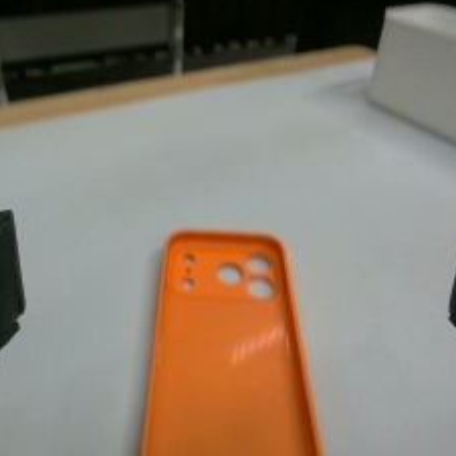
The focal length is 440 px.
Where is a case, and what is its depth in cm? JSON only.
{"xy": [233, 366], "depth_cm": 21.9}
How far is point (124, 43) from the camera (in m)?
1.806
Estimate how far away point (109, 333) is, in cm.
23.1
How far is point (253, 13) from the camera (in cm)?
253.9
